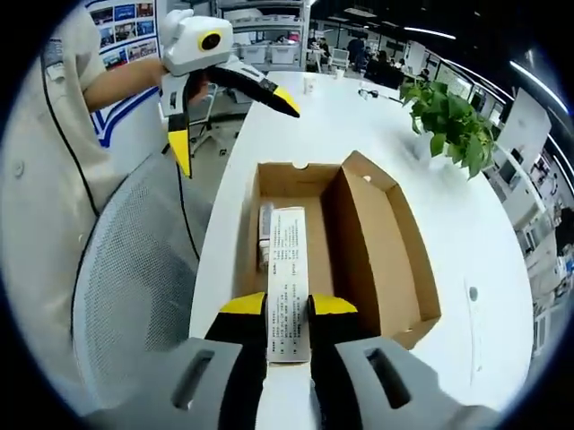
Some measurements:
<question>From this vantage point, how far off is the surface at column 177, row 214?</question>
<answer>That's 30.7 cm.</answer>
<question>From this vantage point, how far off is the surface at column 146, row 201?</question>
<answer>That's 24.1 cm.</answer>
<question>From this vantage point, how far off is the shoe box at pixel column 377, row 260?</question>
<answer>That's 22.9 cm.</answer>
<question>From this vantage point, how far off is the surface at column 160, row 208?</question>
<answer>That's 27.0 cm.</answer>
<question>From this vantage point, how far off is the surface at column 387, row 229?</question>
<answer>That's 30.1 cm.</answer>
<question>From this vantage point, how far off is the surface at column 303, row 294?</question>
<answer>That's 11.6 cm.</answer>
